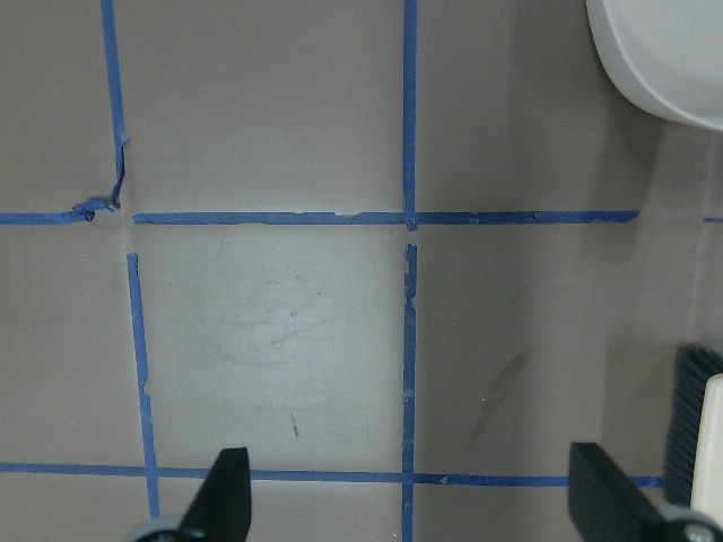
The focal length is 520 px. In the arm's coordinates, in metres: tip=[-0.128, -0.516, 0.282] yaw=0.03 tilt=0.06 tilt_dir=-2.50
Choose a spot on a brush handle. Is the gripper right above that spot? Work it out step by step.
Brush handle: pixel (706, 499)
Spot straight below the gripper: (396, 290)
Offset right in the picture ≈ 0.242 m
Offset up in the picture ≈ -0.164 m
Picture right, in the arm's axes = (cos(yaw), sin(yaw)) = (cos(0.03), sin(0.03)) = (1.000, 0.030)
Picture up, in the arm's axes = (-sin(yaw), cos(yaw)) = (-0.030, 1.000)
Move = offset right * picture right + offset up * picture up = 0.242 * (1.000, 0.030) + (-0.164) * (-0.030, 1.000) = (0.247, -0.157) m
New position = tip + move = (-0.128, -0.516) + (0.247, -0.157) = (0.119, -0.673) m
Length of the move = sqrt(0.247^2 + (-0.157)^2) = 0.293 m
Lined up (within 0.02 m)? 0.293 >= 0.02, so no
